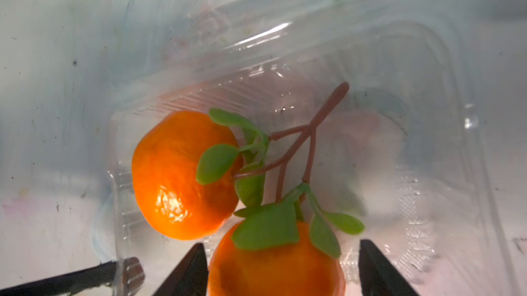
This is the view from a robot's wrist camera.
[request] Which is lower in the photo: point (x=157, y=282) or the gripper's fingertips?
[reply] Point (x=157, y=282).
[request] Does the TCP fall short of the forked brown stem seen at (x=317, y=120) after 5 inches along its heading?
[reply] No.
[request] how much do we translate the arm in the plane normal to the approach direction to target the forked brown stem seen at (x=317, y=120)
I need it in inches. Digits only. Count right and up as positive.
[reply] (1.0, 0.7)
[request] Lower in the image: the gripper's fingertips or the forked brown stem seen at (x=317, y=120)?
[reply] The gripper's fingertips.
